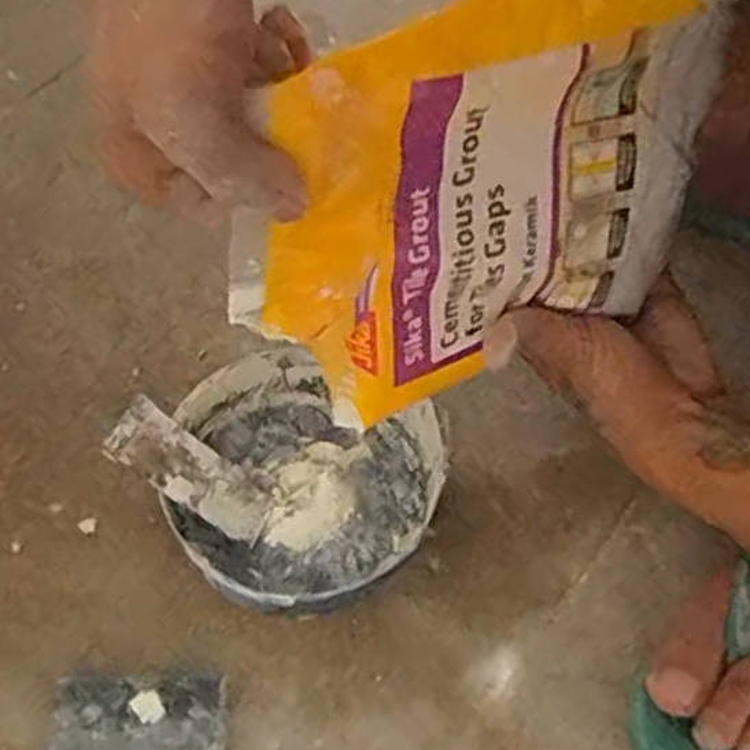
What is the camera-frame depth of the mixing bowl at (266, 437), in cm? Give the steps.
Edges: (158, 498), (441, 498)
Real size parallel to the image plane ≈ 14.8 cm
Size in the image = 441 − 158 = 283 px
Focal length ≈ 850 px
Distance from the camera = focal length × real size / size in the image = 850 × 14.8 / 283 = 44.5 cm
